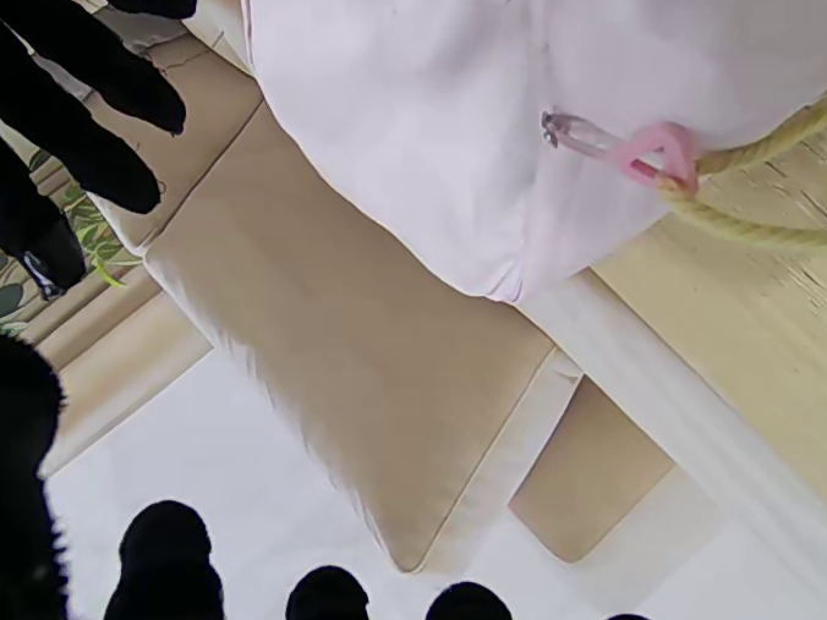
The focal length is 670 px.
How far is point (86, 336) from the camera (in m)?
0.634
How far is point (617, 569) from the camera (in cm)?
48.4
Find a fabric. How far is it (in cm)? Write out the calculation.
Position in the image: (602, 465)
Edge pixels: (527, 527), (630, 421)
Size in the image = √((630 − 527)² + (527 − 421)²) = 148 px
Real size ≈ 11.3 cm
Depth = focal length × real size / size in the image = 670 × 11.3 / 148 = 51.2 cm
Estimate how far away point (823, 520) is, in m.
0.465
